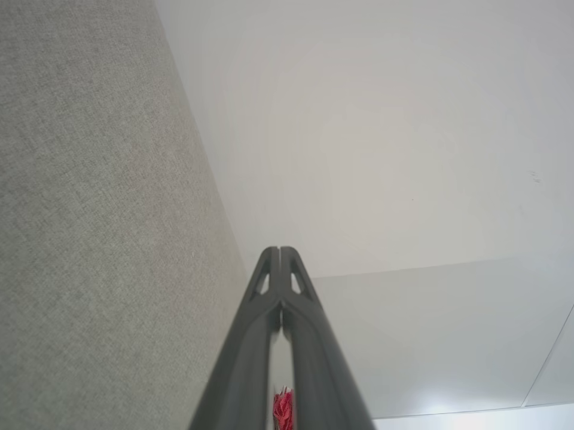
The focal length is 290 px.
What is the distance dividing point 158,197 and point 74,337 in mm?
127

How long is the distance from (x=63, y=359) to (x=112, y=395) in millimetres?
46

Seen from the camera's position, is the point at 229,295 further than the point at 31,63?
Yes

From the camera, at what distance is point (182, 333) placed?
263 millimetres

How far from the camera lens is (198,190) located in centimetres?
34.4

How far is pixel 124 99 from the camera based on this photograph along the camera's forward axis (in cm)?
22.7

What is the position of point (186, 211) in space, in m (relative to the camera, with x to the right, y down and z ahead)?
(-0.105, -0.004, 0.302)

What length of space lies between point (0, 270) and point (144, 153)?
14.1 centimetres

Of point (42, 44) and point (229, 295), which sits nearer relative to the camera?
point (42, 44)

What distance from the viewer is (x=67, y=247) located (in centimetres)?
15.9

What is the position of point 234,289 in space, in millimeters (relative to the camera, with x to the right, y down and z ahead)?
(-74, 104, 409)

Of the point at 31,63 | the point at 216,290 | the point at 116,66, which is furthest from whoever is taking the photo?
the point at 216,290

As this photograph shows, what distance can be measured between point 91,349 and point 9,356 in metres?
0.04

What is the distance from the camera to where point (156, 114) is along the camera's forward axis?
27.4 cm

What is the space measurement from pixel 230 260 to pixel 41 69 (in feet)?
1.01

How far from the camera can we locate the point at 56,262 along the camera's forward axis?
5.99 inches

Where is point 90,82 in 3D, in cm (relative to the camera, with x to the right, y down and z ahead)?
(-13.4, -9.1, 19.1)

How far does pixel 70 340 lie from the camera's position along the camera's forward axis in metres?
0.15

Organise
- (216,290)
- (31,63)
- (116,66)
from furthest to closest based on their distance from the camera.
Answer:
(216,290) > (116,66) > (31,63)

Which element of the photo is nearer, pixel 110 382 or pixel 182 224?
pixel 110 382

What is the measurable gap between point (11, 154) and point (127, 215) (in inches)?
3.28

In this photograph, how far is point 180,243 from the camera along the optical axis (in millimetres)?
282

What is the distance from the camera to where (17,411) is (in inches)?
4.97
